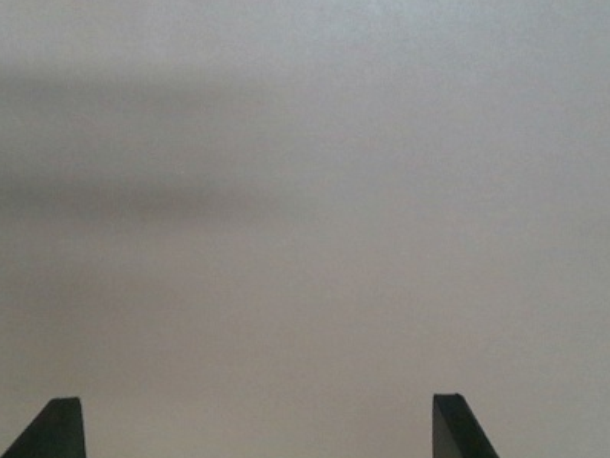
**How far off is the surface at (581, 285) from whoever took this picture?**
24.3 inches.

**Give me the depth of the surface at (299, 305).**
23.9 inches.

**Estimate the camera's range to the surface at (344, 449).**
26.3 inches.

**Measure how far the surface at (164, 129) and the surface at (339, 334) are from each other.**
10.7 inches.

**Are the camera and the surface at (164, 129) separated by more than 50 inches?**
No.

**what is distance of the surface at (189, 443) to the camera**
25.8 inches.

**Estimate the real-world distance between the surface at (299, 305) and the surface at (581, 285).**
11.5 inches.

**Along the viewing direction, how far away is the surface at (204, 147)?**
21.6 inches.

